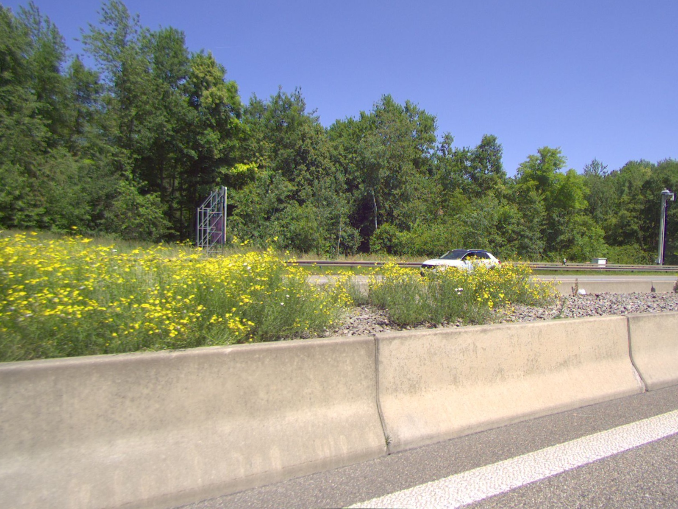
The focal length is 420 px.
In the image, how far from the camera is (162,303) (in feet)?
9.91

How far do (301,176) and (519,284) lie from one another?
3328 cm

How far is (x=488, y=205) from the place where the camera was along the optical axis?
3838cm

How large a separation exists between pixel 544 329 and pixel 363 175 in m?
35.2

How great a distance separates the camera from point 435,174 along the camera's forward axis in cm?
4860

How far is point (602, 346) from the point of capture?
180 inches

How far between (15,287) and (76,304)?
44cm

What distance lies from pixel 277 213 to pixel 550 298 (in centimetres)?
3127

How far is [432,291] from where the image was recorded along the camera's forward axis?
4.97m

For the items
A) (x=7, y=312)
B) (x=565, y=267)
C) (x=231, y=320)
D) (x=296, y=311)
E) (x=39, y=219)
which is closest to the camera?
(x=7, y=312)

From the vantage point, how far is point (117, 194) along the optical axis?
30.4 metres

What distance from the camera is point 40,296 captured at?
9.68 feet

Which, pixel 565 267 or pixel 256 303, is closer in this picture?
pixel 256 303

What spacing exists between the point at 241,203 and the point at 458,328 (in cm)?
3124

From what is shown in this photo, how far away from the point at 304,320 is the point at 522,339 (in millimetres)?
2149

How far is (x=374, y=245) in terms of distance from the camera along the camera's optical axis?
37.8 meters

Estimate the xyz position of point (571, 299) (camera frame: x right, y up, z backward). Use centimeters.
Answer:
(388, -71, -673)

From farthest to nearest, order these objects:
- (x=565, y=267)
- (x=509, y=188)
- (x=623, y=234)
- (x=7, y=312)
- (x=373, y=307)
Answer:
(x=623, y=234) → (x=509, y=188) → (x=565, y=267) → (x=373, y=307) → (x=7, y=312)

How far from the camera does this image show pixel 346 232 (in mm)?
40642

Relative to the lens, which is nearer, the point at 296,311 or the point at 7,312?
the point at 7,312

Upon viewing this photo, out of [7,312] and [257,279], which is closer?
[7,312]

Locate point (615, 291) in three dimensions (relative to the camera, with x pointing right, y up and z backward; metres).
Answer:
(5.48, -0.70, -7.94)

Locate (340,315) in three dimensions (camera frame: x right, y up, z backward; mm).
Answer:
(23, -565, -4031)
